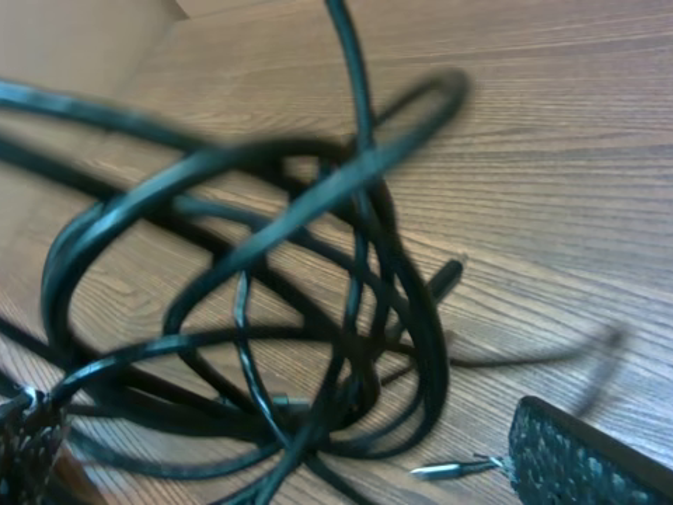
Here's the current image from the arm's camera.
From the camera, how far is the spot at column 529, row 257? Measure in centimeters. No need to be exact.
35 cm, roughly.
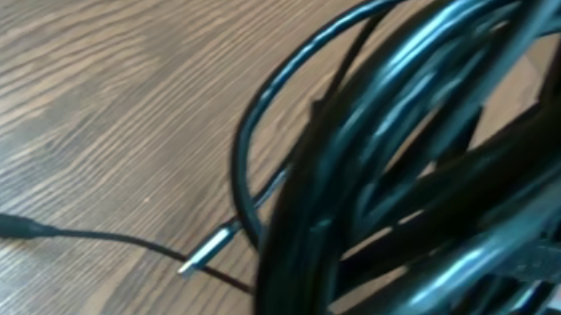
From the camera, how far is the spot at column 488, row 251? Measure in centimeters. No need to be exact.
9 cm, roughly.
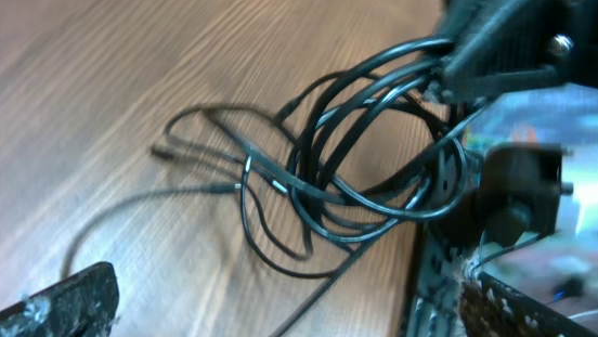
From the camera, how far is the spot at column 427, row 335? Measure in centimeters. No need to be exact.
38 cm, roughly.
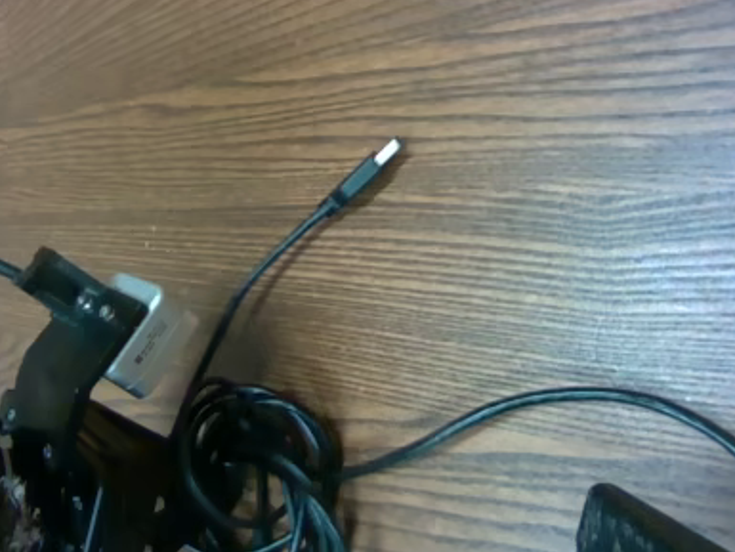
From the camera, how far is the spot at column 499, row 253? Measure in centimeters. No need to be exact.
25 cm, roughly.
